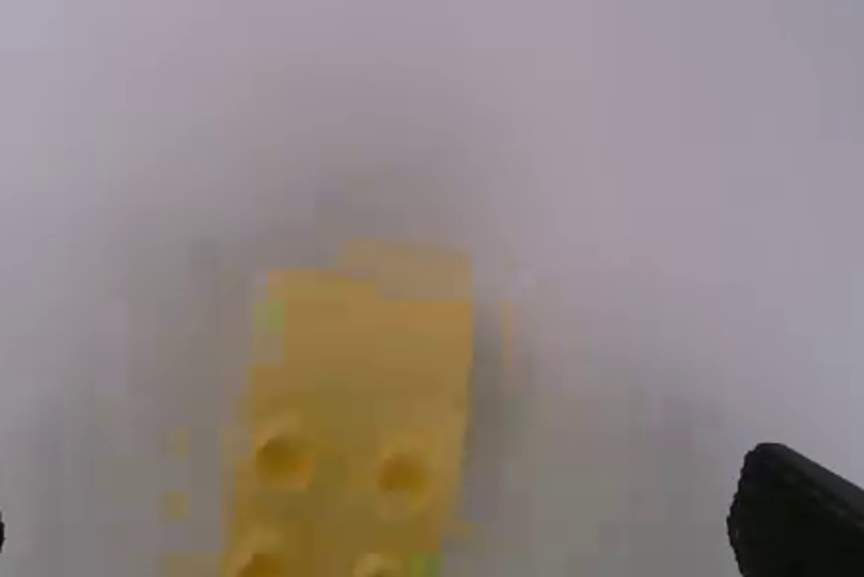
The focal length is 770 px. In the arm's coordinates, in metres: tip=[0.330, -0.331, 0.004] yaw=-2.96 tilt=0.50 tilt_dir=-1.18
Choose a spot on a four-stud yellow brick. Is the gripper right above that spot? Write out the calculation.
Four-stud yellow brick: pixel (357, 465)
Where the gripper would land: (377, 461)
Gap right in the picture ≈ -0.002 m
Gap up in the picture ≈ -0.001 m
Picture right, in the arm's axes = (cos(yaw), sin(yaw)) = (cos(-2.96), sin(-2.96)) = (-0.984, -0.181)
Picture up, in the arm's axes = (-sin(yaw), cos(yaw)) = (0.181, -0.984)
Move = gap right * picture right + gap up * picture up = -0.002 * (-0.984, -0.181) + (-0.001) * (0.181, -0.984) = (0.002, 0.001) m
New position = tip + move = (0.330, -0.331) + (0.002, 0.001) = (0.332, -0.330) m
Distance to move = sqrt(0.002^2 + 0.001^2) = 0.002 m
Lined up (within 0.02 m)? 0.002 < 0.02, so yes
